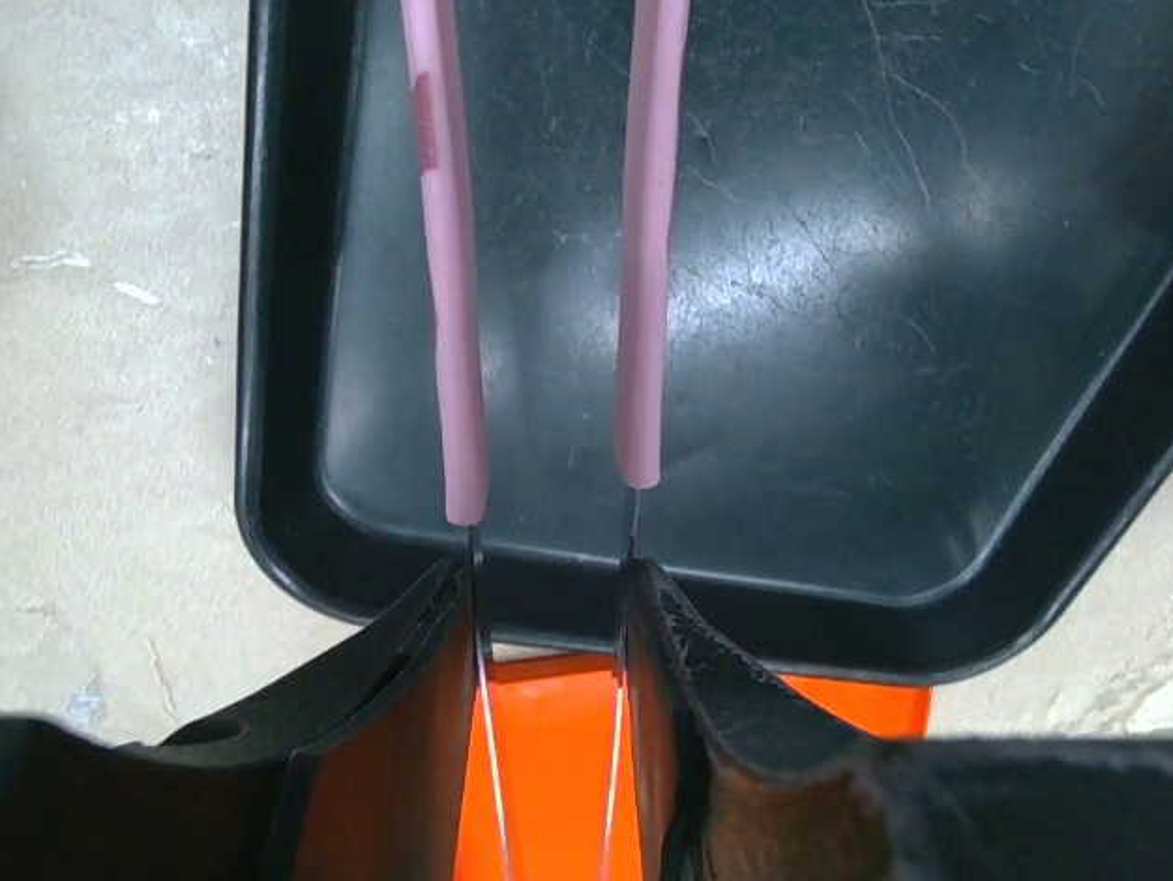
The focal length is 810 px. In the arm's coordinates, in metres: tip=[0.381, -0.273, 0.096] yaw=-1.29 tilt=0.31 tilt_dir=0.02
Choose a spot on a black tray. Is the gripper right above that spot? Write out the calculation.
Black tray: at (1027, 179)
Where the gripper would land: (540, 385)
Offset right in the image ≈ 0.119 m
Offset up in the image ≈ 0.054 m
Image right, in the arm's axes = (cos(yaw), sin(yaw)) = (cos(-1.29), sin(-1.29)) = (0.277, -0.961)
Image up, in the arm's axes = (-sin(yaw), cos(yaw)) = (0.961, 0.277)
Move = offset right × image right + offset up × image up = 0.119 × (0.277, -0.961) + 0.054 × (0.961, 0.277) = (0.085, -0.099) m
Goal = tip + move = (0.381, -0.273) + (0.085, -0.099) = (0.466, -0.372) m
Length of the move = √(0.085² + (-0.099)²) = 0.130 m
Lined up (within 0.02 m)? 0.130 ≥ 0.02, so no
